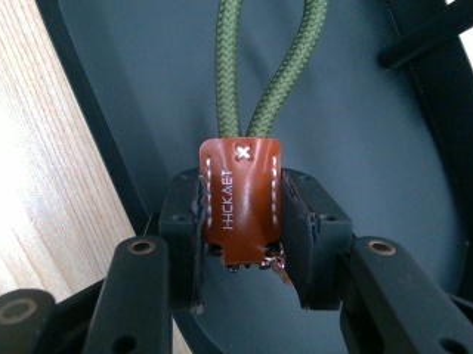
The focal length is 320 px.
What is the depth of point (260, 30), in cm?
15.7
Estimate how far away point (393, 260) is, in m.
0.064
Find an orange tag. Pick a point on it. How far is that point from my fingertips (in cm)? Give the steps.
Where the fingertips would meet: pixel (239, 195), depth ≈ 11.2 cm
Orange tag: pixel (238, 160), depth ≈ 8.8 cm
Forward = object depth − fingertip depth = 8.8 − 11.2 = -2.4 cm
Right of the fingertips ≈ -0.2 cm
Down from the fingertips ≈ -1.1 cm
Distance = √(forward² + right² + down²) = √((-2.4)² + (-0.2)² + (-1.1)²) = 2.6 cm
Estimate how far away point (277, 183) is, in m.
0.092
